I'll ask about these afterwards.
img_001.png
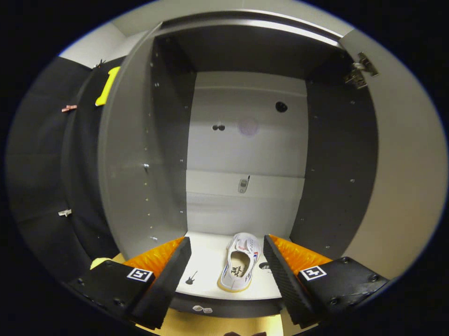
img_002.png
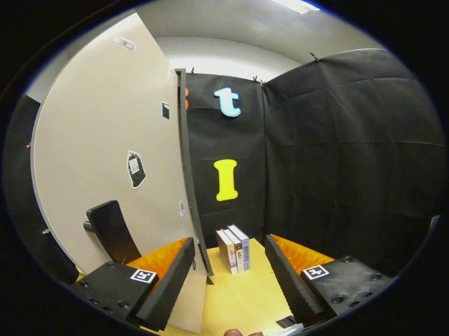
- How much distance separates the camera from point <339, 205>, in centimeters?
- Approx. 50.5 cm.
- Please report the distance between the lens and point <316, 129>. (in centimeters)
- Approx. 58.4 cm.
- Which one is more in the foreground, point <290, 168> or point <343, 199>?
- Point <343, 199>.
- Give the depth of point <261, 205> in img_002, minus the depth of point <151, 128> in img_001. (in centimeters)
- 63.0 cm.
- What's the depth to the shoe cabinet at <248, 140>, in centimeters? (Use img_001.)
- Approx. 42.7 cm.
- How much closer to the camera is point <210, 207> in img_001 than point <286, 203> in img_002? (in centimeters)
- 33.7 cm.
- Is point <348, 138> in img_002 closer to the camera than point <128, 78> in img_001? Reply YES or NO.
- NO.
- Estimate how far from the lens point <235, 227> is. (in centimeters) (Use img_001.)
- Approx. 45.3 cm.
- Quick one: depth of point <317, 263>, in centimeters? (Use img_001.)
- Approx. 7.3 cm.
